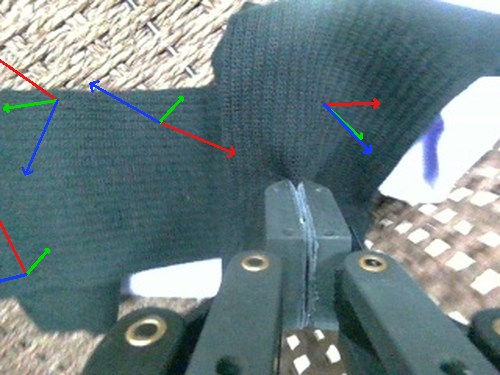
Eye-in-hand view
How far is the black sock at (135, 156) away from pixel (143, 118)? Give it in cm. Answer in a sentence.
A string stretched from the black sock at (135, 156) to pixel (143, 118) would measure 1.5 cm.
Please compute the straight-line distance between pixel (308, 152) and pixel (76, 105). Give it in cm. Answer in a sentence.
A straight line from pixel (308, 152) to pixel (76, 105) would be 8.6 cm long.
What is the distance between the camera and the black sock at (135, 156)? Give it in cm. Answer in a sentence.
The estimated depth of the black sock at (135, 156) from the camera is 13.3 cm.
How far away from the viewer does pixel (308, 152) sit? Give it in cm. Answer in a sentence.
Along the camera's viewing axis, pixel (308, 152) is 11.3 cm out.
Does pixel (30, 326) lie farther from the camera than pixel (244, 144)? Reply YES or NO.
YES
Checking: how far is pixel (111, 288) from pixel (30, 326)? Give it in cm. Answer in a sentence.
Measured point to point, pixel (111, 288) and pixel (30, 326) are 6.2 cm apart.
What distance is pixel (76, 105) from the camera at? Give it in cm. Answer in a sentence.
The distance from the camera to pixel (76, 105) comes out to 12.5 cm.
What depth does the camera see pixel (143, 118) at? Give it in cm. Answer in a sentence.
From the viewpoint of this photo, pixel (143, 118) is 13.3 cm away.
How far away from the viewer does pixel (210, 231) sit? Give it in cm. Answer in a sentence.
The distance from the camera to pixel (210, 231) is 14.5 cm.
